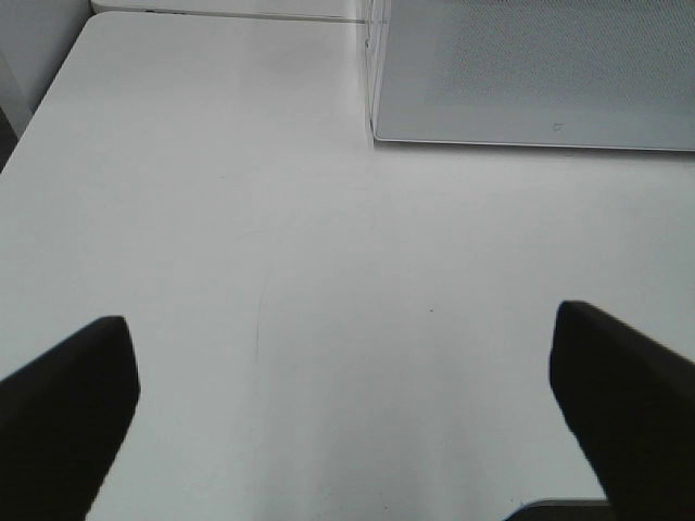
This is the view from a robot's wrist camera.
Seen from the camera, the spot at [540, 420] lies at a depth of 0.366 metres.
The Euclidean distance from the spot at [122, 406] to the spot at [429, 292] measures 0.335 metres.
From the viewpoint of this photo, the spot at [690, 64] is 0.469 metres away.
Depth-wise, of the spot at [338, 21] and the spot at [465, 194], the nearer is the spot at [465, 194].
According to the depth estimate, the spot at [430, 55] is 0.460 metres from the camera.
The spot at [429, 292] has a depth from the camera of 0.429 metres.
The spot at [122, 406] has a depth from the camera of 0.114 metres.
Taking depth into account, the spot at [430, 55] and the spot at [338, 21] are 0.281 metres apart.
